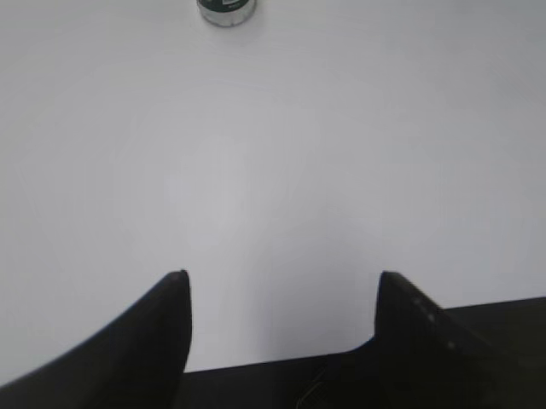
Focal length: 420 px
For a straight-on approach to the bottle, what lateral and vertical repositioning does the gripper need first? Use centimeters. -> Translate 5.2 centimeters left and 8.6 centimeters up.
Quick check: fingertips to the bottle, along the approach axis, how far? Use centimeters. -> 34.1 centimeters in the pointing direction.
